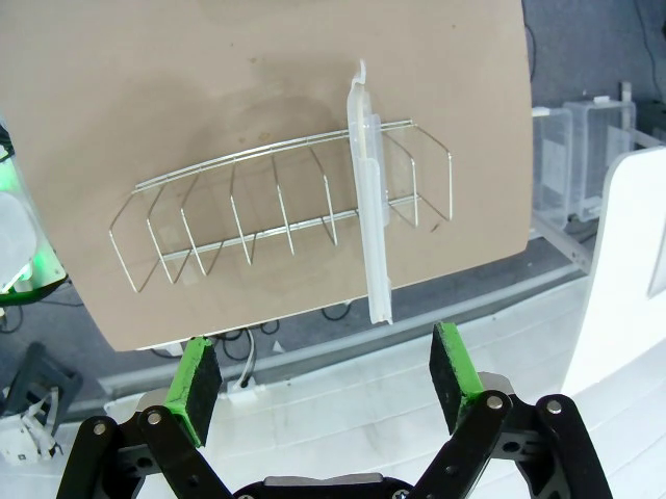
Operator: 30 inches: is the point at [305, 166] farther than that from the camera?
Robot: No
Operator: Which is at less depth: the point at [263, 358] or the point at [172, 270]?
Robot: The point at [172, 270]
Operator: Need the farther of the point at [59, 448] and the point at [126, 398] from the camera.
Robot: The point at [126, 398]
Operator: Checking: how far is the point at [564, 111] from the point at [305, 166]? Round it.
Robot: 51 inches
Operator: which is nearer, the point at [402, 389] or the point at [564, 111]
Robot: The point at [564, 111]
